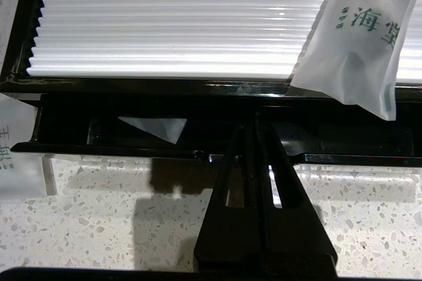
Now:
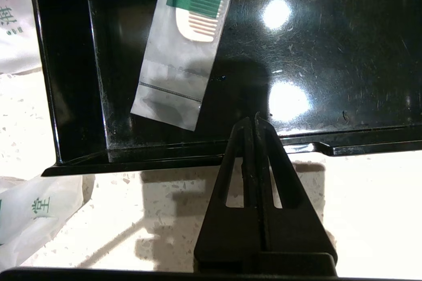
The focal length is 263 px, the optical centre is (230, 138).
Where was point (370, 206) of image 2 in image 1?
out of view
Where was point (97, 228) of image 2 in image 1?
out of view
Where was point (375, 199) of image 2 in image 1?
out of view
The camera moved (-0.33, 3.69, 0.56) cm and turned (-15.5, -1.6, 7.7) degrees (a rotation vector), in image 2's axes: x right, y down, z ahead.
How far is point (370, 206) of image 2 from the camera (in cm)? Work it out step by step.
Same point in image 1: out of view, so can't triangulate
Estimated depth ≈ 16.1 cm
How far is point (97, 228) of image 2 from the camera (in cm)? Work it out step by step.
Same point in image 1: out of view, so can't triangulate
Estimated depth ≈ 17.3 cm
